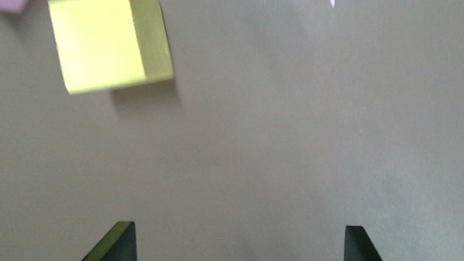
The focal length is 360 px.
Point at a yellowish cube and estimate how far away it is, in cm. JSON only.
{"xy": [110, 39], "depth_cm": 24.3}
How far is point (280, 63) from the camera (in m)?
0.29
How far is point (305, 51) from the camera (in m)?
0.29
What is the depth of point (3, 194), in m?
0.33
